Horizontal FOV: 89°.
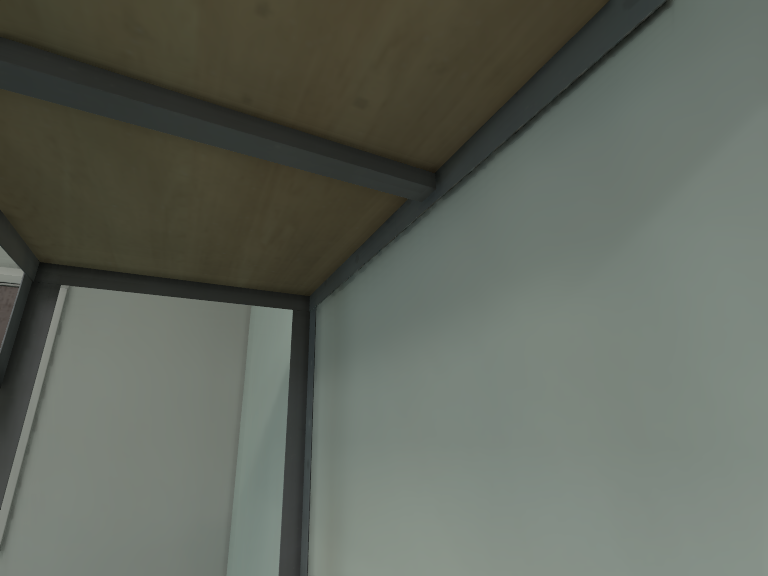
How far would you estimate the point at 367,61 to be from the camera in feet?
0.969

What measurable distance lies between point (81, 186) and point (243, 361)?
1.177 metres

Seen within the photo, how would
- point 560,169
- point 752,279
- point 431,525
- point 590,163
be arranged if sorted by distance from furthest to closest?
point 431,525 > point 560,169 > point 590,163 > point 752,279

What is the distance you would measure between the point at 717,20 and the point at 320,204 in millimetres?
377

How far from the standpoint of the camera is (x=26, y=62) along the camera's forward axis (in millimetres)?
271

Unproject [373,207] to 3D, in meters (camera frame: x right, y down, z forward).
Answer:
(-0.013, -0.101, 0.491)

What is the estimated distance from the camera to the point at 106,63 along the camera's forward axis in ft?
0.955

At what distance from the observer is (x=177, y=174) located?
418mm

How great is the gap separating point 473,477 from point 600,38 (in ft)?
1.107

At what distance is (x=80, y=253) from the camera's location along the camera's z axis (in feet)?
1.940

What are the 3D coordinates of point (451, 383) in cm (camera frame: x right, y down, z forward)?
(6.3, 8.9, 36.5)

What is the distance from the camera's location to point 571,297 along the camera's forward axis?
0.262 metres

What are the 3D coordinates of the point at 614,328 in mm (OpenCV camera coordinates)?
(138, 24, 233)

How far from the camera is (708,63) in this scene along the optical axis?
0.207 m

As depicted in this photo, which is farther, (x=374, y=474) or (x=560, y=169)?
(x=374, y=474)

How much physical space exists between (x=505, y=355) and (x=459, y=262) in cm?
10.7

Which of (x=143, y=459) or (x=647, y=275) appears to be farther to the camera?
(x=143, y=459)

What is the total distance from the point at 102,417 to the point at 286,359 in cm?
79.1

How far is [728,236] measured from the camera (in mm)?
189

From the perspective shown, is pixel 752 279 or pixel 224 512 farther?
pixel 224 512

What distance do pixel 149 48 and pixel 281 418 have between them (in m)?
0.796

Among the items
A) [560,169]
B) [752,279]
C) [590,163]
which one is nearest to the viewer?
[752,279]

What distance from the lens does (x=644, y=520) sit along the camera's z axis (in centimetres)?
20.5
